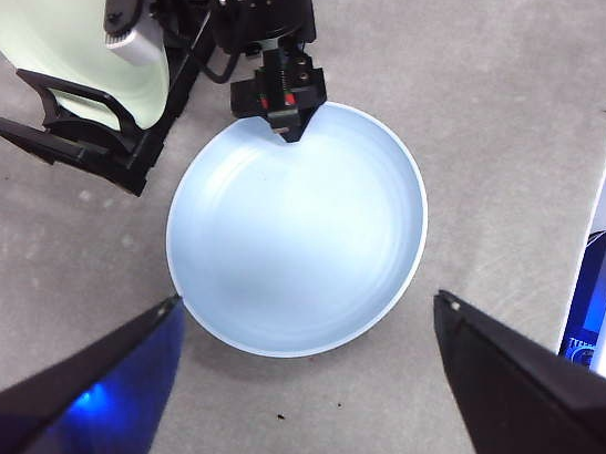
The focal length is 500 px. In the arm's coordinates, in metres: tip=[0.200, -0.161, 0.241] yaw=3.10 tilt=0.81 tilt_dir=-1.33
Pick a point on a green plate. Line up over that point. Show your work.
Green plate: pixel (47, 23)
Spot straight below the gripper: (412, 380)
Offset right in the picture ≈ -0.269 m
Offset up in the picture ≈ 0.289 m
Picture right, in the arm's axes = (cos(yaw), sin(yaw)) = (cos(3.10), sin(3.10)) = (-0.999, 0.042)
Picture up, in the arm's axes = (-sin(yaw), cos(yaw)) = (-0.042, -0.999)
Move = offset right × picture right + offset up × picture up = -0.269 × (-0.999, 0.042) + 0.289 × (-0.042, -0.999) = (0.257, -0.300) m
New position = tip + move = (0.200, -0.161) + (0.257, -0.300) = (0.457, -0.461) m
Length of the move = √(0.257² + (-0.300)²) = 0.395 m
Lined up before the move (within 0.02 m)? 0.395 ≥ 0.02, so no
